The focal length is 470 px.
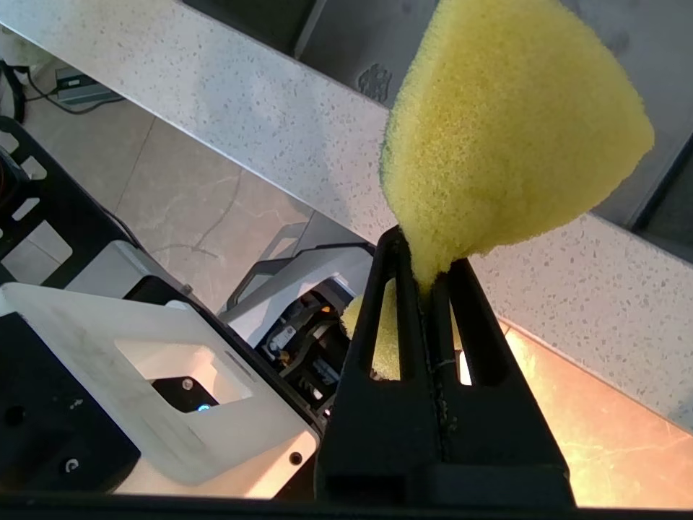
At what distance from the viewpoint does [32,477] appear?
0.632ft

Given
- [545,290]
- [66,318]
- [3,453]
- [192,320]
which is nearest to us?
[3,453]

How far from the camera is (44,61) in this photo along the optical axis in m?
1.497

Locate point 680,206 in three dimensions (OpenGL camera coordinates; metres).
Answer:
(0.318, 0.051, -0.422)

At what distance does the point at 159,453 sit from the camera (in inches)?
8.56

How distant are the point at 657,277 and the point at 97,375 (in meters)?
0.350

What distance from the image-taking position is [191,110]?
429 mm

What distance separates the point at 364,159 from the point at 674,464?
3.611 feet

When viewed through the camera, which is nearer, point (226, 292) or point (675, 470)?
point (675, 470)

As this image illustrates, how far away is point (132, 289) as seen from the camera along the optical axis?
471 millimetres

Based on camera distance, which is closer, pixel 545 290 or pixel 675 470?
pixel 545 290

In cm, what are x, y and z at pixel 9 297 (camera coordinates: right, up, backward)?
(-15.9, -1.8, -22.8)

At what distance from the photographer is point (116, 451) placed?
0.203 metres

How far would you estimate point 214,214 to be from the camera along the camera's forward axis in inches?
53.57

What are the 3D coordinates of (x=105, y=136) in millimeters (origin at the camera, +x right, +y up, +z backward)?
(-742, 380, -1483)

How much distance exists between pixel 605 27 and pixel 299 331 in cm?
72.0

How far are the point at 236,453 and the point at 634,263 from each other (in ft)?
0.959

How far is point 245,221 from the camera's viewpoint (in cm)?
133.3

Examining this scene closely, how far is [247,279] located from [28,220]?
0.642 meters

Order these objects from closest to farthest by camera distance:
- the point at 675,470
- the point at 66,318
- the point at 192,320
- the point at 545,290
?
the point at 66,318, the point at 545,290, the point at 192,320, the point at 675,470

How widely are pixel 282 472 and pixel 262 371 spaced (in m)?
0.098

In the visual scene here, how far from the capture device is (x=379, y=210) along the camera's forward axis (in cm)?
36.8

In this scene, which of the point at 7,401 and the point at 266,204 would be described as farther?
the point at 266,204
